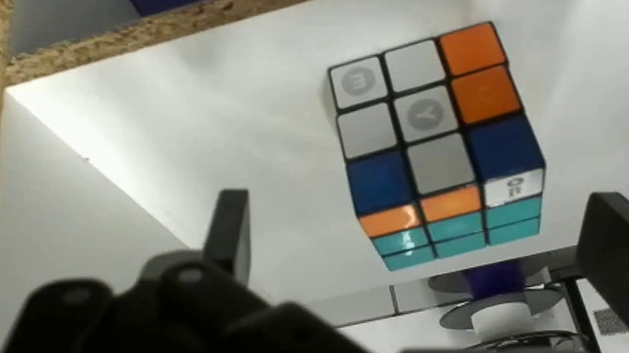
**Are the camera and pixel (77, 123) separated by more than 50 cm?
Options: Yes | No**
No

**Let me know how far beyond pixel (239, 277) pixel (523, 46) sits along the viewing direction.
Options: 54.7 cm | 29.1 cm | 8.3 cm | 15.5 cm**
8.3 cm

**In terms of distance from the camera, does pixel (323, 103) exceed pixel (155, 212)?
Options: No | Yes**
No

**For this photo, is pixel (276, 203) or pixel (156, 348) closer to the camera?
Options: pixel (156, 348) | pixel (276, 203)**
pixel (156, 348)

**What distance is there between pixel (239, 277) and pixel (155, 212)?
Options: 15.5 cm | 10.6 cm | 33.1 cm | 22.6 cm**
15.5 cm

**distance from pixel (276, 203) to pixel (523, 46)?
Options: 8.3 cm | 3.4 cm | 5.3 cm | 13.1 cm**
13.1 cm

